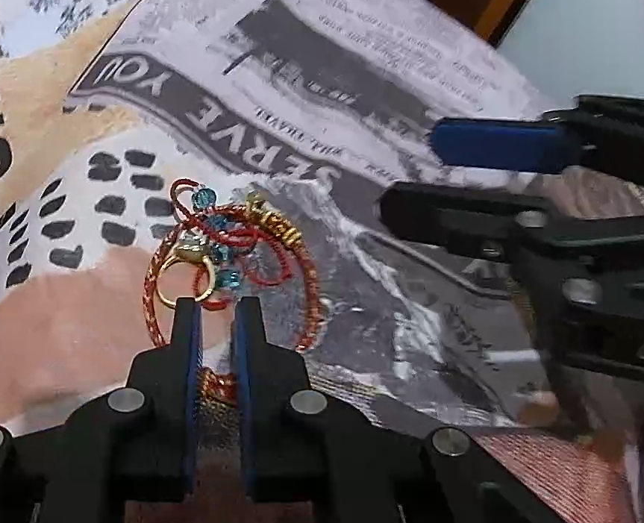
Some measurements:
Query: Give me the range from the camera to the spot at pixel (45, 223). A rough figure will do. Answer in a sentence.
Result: That's 13 cm.
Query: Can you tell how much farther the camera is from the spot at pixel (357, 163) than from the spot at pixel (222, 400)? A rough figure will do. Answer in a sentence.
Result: The gap is 6 cm.
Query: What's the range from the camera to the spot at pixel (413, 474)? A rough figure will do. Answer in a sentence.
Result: The camera is 7 cm from the spot at pixel (413, 474).
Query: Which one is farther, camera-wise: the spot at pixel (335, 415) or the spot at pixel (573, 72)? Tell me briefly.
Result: the spot at pixel (573, 72)
